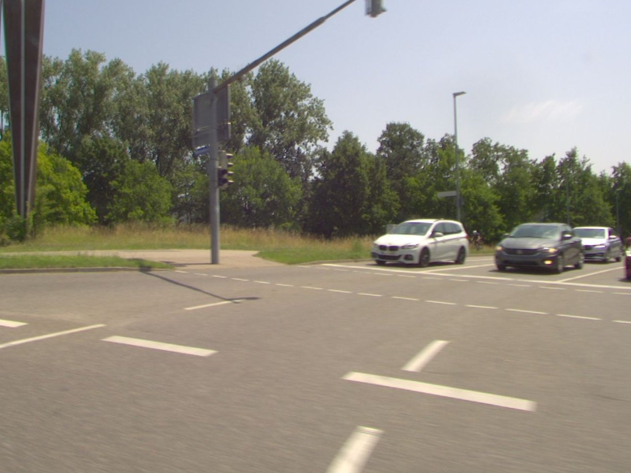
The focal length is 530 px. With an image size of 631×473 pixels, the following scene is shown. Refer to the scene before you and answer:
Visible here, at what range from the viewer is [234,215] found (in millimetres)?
61704

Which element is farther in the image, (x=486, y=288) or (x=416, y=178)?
(x=416, y=178)

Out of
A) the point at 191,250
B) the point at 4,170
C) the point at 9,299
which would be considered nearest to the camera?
the point at 9,299

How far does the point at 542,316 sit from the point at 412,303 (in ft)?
6.47

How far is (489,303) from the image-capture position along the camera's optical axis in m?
9.78

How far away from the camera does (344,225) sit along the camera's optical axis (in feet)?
244

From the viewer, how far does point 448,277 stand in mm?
14477

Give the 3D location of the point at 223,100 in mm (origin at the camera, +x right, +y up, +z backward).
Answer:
(-2906, 4123, -16261)

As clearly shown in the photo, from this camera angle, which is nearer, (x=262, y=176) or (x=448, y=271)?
(x=448, y=271)

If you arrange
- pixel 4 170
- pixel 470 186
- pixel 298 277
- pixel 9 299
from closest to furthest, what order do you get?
pixel 9 299
pixel 298 277
pixel 4 170
pixel 470 186

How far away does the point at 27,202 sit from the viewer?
77.7ft

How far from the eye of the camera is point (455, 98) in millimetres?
28705

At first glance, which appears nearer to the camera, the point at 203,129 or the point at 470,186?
the point at 203,129

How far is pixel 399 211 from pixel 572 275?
6300 cm

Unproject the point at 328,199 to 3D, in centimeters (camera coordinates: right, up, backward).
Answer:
(148, 455, -6802)

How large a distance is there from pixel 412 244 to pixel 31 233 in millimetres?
18165

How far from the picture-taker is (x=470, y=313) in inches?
341

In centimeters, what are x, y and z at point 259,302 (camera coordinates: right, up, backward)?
(-97, -108, -901)

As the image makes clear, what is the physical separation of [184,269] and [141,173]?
1920 inches

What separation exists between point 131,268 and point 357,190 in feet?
177

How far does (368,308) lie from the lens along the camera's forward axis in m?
8.70

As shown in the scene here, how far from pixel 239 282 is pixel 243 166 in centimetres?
4921

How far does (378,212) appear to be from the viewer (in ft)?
208
